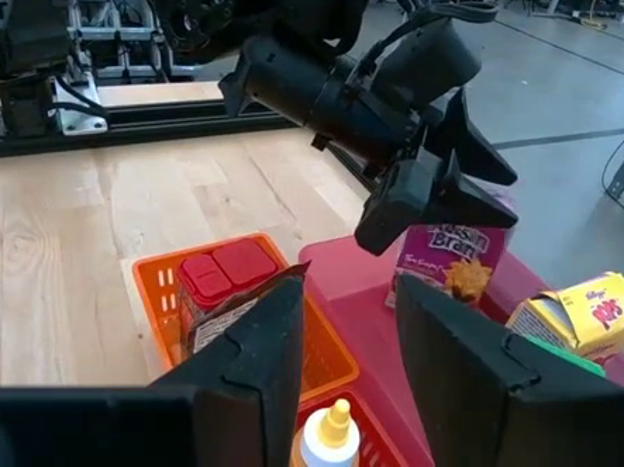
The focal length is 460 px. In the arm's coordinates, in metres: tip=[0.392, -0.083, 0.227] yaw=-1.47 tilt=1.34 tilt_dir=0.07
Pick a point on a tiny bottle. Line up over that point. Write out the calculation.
Tiny bottle: pixel (327, 439)
Going straight down, the gripper lands: below the picture
Error right in the picture: about 0.014 m
Error up in the picture: about 0.035 m
Picture right, in the arm's axes = (cos(yaw), sin(yaw)) = (cos(-1.47), sin(-1.47)) = (0.101, -0.995)
Picture up, in the arm's axes = (-sin(yaw), cos(yaw)) = (0.995, 0.101)
Move = error right * picture right + error up * picture up = 0.014 * (0.101, -0.995) + 0.035 * (0.995, 0.101) = (0.036, -0.010) m
New position = tip + move = (0.392, -0.083) + (0.036, -0.010) = (0.428, -0.093) m
Distance to move = sqrt(0.036^2 + (-0.010)^2) = 0.037 m
Lined up before the move (within 0.02 m)? 0.037 >= 0.02, so no
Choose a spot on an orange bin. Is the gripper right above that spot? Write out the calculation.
Orange bin: pixel (331, 366)
Going straight down, the gripper lands: below the picture
Error right in the picture: about 0.027 m
Error up in the picture: about 0.120 m
Picture right, in the arm's axes = (cos(yaw), sin(yaw)) = (cos(-1.47), sin(-1.47)) = (0.101, -0.995)
Picture up, in the arm's axes = (-sin(yaw), cos(yaw)) = (0.995, 0.101)
Move = error right * picture right + error up * picture up = 0.027 * (0.101, -0.995) + 0.120 * (0.995, 0.101) = (0.122, -0.015) m
New position = tip + move = (0.392, -0.083) + (0.122, -0.015) = (0.514, -0.098) m
Distance to move = sqrt(0.122^2 + (-0.015)^2) = 0.123 m
Lined up (within 0.02 m)? 0.123 >= 0.02, so no
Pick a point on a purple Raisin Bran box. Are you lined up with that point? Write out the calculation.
Purple Raisin Bran box: pixel (450, 255)
Going straight down, the gripper lands: below the picture
Error right in the picture: about 0.119 m
Error up in the picture: about 0.198 m
Picture right, in the arm's axes = (cos(yaw), sin(yaw)) = (cos(-1.47), sin(-1.47)) = (0.101, -0.995)
Picture up, in the arm's axes = (-sin(yaw), cos(yaw)) = (0.995, 0.101)
Move = error right * picture right + error up * picture up = 0.119 * (0.101, -0.995) + 0.198 * (0.995, 0.101) = (0.209, -0.098) m
New position = tip + move = (0.392, -0.083) + (0.209, -0.098) = (0.601, -0.181) m
Distance to move = sqrt(0.209^2 + (-0.098)^2) = 0.231 m
Lined up (within 0.02 m)? 0.231 >= 0.02, so no
